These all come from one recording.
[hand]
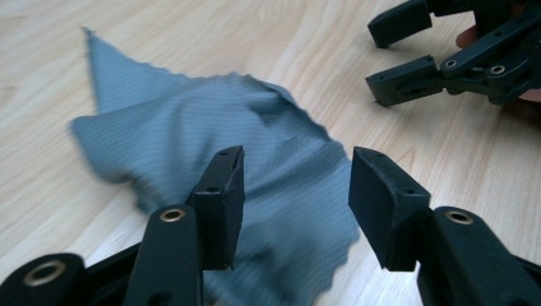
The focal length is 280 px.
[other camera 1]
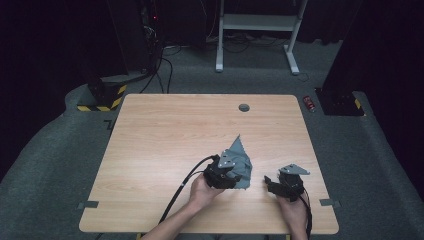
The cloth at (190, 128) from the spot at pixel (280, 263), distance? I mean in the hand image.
7.8 cm.
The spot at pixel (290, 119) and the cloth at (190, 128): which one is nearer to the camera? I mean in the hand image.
The cloth at (190, 128).
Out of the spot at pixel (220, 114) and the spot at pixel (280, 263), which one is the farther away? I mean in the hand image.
The spot at pixel (220, 114).
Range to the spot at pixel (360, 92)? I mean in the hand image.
19.3 cm.
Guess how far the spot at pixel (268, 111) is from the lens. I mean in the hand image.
16.8 cm.
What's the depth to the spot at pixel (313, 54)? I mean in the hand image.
21.1 cm.
